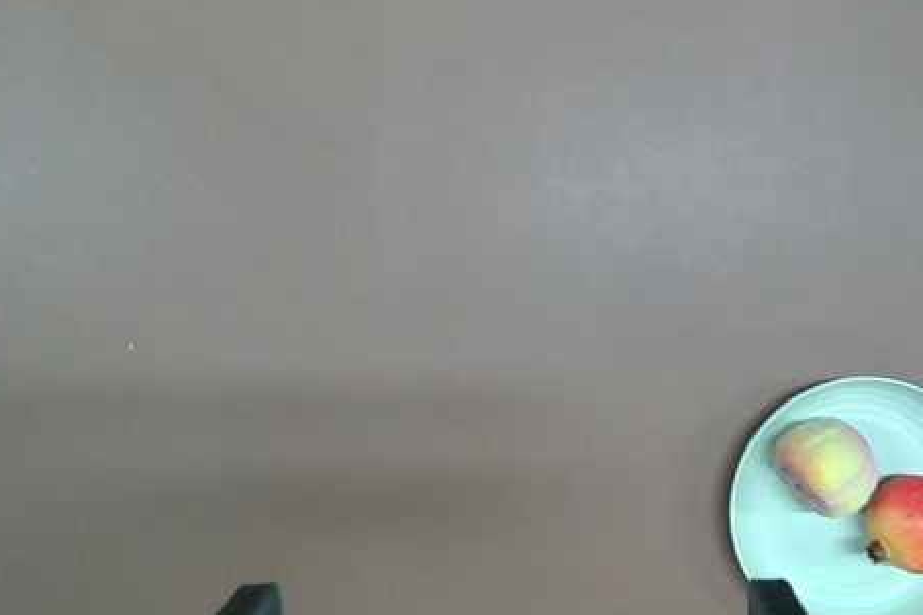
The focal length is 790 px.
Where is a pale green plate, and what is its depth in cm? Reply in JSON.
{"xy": [856, 599], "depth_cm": 68.0}
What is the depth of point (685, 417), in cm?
67.5
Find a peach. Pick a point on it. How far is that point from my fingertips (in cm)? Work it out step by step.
Where the fingertips would meet: at (516, 595), depth: about 16.4 cm
Peach: at (823, 456), depth: about 61.0 cm
Ahead = object depth - fingertip depth = 61.0 - 16.4 = 44.6 cm
Right of the fingertips: about 20.8 cm
Down from the fingertips: about 5.5 cm
Total distance = sqrt(ahead^2 + right^2 + down^2) = sqrt(44.6^2 + 20.8^2 + 5.5^2) = 49.5 cm
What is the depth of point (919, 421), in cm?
67.4
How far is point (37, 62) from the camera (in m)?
0.641
